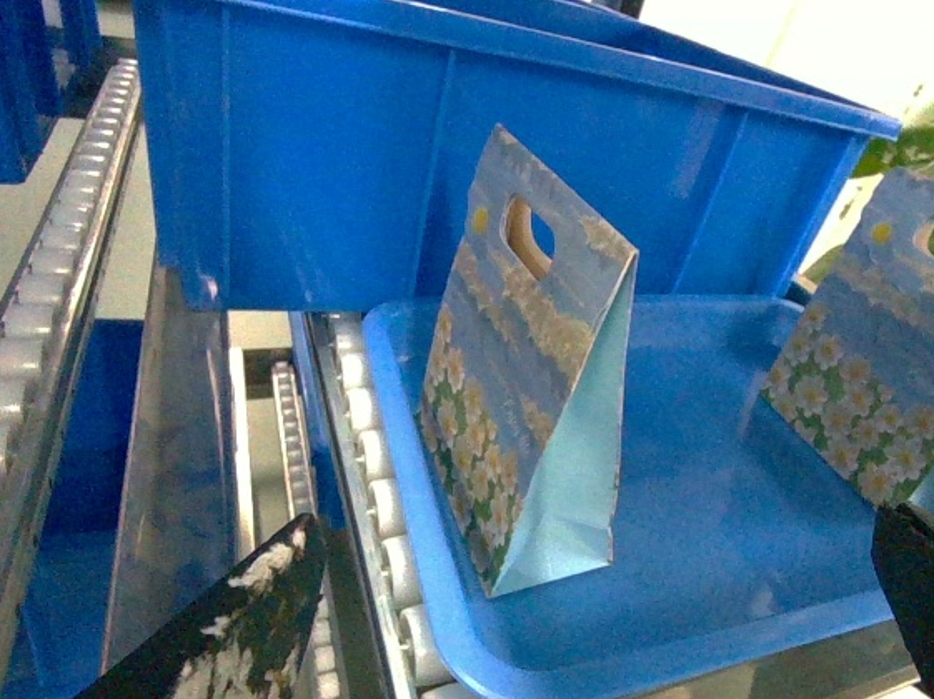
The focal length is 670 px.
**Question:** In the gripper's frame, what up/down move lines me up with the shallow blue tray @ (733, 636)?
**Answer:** It's 13.1 centimetres down in the gripper's frame.

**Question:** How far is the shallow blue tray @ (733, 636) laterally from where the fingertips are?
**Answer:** 5.8 centimetres to the right, approximately.

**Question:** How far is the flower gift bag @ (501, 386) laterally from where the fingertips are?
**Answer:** 2.6 centimetres to the left, approximately.

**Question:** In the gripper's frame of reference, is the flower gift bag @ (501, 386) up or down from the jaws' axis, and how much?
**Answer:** It's 6.5 centimetres down.

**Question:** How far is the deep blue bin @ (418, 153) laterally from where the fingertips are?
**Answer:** 7.6 centimetres to the left, approximately.

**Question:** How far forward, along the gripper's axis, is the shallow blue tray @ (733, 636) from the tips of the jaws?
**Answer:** 8.7 centimetres more.

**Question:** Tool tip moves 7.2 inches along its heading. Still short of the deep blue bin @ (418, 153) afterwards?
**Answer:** yes

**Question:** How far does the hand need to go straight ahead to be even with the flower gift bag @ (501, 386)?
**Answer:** About 15.3 centimetres, forward only.

